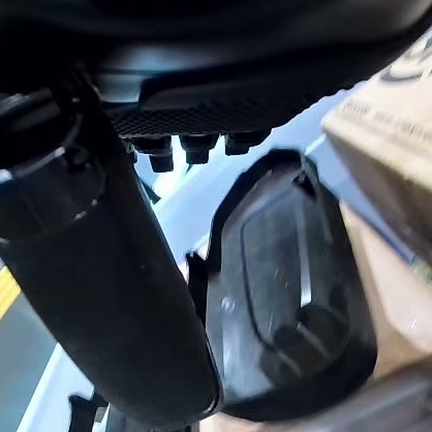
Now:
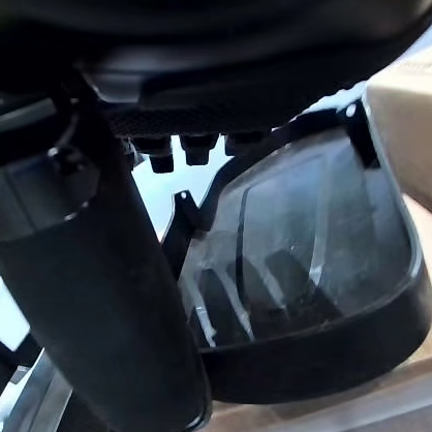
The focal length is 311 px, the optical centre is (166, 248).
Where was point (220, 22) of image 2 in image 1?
on the gripper
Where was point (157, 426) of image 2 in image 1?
on the gripper
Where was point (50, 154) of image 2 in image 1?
on the gripper
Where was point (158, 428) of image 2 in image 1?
on the gripper
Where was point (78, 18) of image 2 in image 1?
on the gripper
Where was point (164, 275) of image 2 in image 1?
on the gripper
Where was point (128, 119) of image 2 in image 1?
on the gripper
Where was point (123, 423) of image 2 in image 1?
on the gripper
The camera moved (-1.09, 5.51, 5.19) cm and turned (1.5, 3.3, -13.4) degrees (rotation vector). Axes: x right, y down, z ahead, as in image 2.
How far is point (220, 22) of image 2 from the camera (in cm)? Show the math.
In image 1: it moves with the camera, so can't triangulate
Estimated depth ~ 4.5 cm
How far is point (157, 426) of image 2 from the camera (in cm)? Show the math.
In image 1: it moves with the camera, so can't triangulate
Estimated depth ~ 7.6 cm
